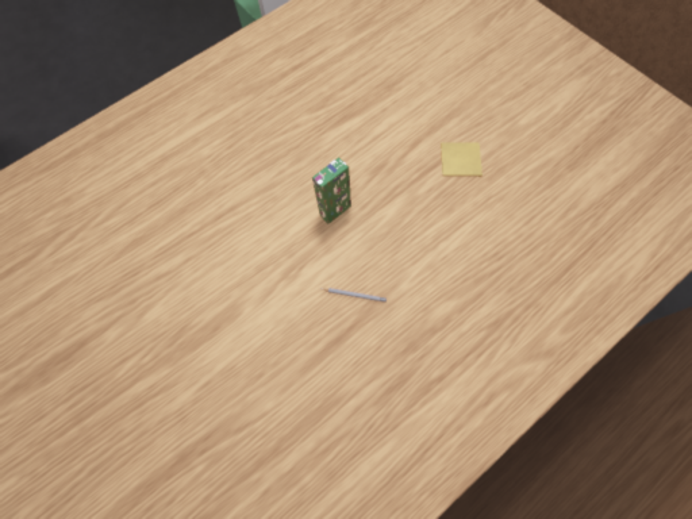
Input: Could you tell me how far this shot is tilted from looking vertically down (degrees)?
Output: 22
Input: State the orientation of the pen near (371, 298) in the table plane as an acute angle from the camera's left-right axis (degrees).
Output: 11
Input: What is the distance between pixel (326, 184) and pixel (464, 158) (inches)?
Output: 12.4
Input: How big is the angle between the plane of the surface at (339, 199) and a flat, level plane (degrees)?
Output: 90
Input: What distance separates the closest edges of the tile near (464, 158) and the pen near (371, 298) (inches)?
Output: 10.7
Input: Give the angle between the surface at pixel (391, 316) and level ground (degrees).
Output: 0
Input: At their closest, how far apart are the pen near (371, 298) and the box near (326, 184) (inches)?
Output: 4.9
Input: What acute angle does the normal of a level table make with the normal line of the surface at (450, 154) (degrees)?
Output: 0
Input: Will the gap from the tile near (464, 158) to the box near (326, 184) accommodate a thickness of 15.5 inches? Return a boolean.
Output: False
